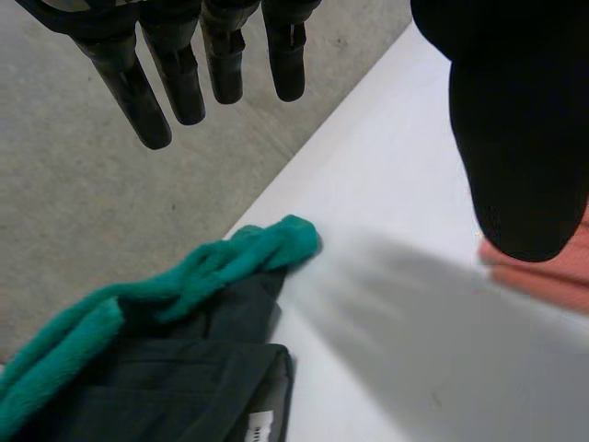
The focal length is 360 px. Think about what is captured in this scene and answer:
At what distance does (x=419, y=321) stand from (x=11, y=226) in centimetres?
60.6

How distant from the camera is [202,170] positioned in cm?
62.1

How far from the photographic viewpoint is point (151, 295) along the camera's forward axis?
1.017 ft

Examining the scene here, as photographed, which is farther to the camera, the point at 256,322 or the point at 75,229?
the point at 75,229

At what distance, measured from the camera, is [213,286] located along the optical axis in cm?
32.0

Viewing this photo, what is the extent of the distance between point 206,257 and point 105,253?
33.5cm

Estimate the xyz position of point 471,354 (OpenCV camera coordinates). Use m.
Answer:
(0.086, 0.063, 0.174)

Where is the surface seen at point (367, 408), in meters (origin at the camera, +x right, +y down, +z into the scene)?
(0.039, 0.100, 0.194)

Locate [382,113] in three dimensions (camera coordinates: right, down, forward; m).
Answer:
(0.113, -0.144, 0.469)

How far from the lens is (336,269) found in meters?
0.302

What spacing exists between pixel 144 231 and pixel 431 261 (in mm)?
509

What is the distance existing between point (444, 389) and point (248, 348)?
0.135m

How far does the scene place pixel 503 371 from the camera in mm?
160

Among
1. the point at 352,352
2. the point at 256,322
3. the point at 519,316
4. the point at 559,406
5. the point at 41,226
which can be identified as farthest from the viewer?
the point at 41,226

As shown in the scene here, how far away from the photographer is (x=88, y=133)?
1.818 ft

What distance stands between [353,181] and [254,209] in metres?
0.269

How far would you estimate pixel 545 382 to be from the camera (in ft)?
0.480

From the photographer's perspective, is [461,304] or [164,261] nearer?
[461,304]

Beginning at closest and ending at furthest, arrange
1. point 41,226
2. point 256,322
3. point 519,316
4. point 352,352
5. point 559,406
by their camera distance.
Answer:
point 559,406
point 519,316
point 352,352
point 256,322
point 41,226

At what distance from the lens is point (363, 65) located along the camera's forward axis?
0.681 m

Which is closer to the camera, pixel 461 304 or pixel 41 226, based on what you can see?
pixel 461 304

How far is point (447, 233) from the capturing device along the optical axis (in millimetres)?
236

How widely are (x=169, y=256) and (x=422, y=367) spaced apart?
0.526 metres
